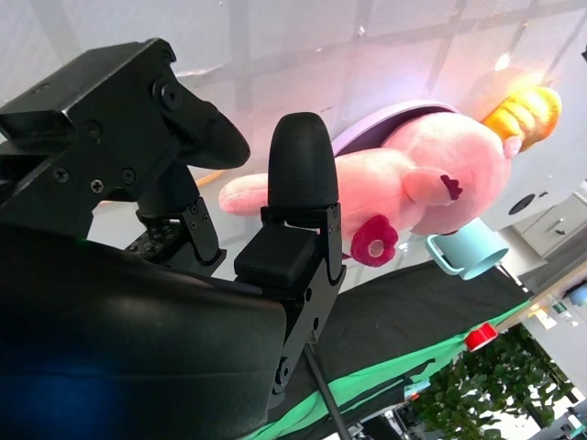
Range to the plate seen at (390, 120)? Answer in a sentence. That's 0.320 metres.
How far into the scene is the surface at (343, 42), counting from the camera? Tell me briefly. Maybe 0.254 metres.
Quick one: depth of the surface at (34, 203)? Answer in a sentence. It's about 0.064 metres away.
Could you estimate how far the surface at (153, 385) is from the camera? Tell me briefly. Somewhere near 0.060 metres.
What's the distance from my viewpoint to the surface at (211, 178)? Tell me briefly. 0.291 metres or so.
